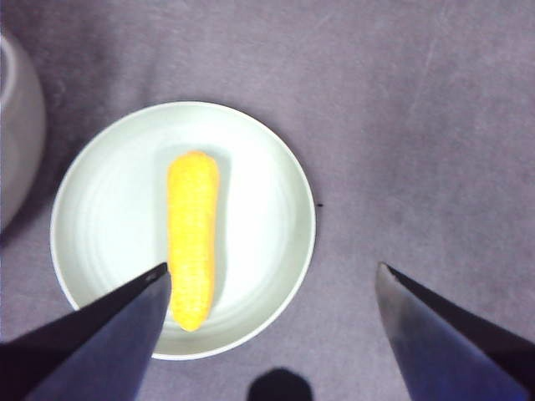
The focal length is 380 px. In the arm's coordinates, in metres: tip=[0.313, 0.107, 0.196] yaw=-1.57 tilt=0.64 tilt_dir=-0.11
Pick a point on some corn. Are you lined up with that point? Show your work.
Corn: pixel (192, 237)
Where the gripper would land if lowered straight down: (253, 289)
Offset right in the image: about -0.047 m
Offset up in the image: about 0.035 m
Image right, in the arm's axes = (cos(yaw), sin(yaw)) = (cos(-1.57), sin(-1.57)) = (0.001, -1.000)
Image up, in the arm's axes = (-sin(yaw), cos(yaw)) = (1.000, 0.001)
Move = offset right * image right + offset up * image up = -0.047 * (0.001, -1.000) + 0.035 * (1.000, 0.001) = (0.035, 0.047) m
Goal = tip + move = (0.313, 0.107) + (0.035, 0.047) = (0.348, 0.154) m
Distance to move = sqrt(0.035^2 + 0.047^2) = 0.059 m
Lined up (within 0.02 m)? 0.059 >= 0.02, so no
